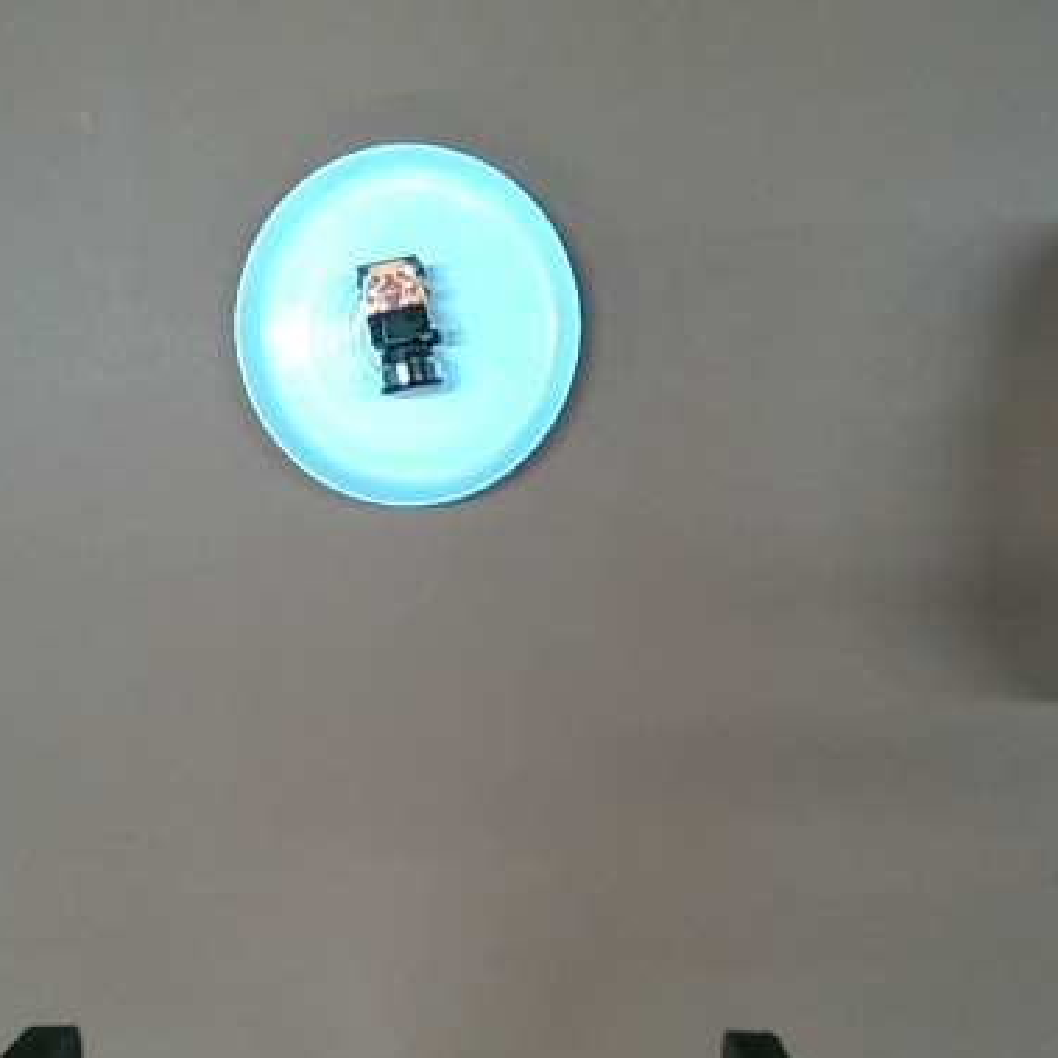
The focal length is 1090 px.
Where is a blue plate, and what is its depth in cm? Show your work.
Location: (425, 202)
Edge pixels: (407, 146), (407, 503)
Size in the image = 503 - 146 = 357 px
Actual size ~ 18.4 cm
Distance = focal length * actual size / size in the image = 1090 * 18.4 / 357 = 56.2 cm
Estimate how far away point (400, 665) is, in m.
0.636
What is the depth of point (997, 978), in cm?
65.2
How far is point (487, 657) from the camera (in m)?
0.631
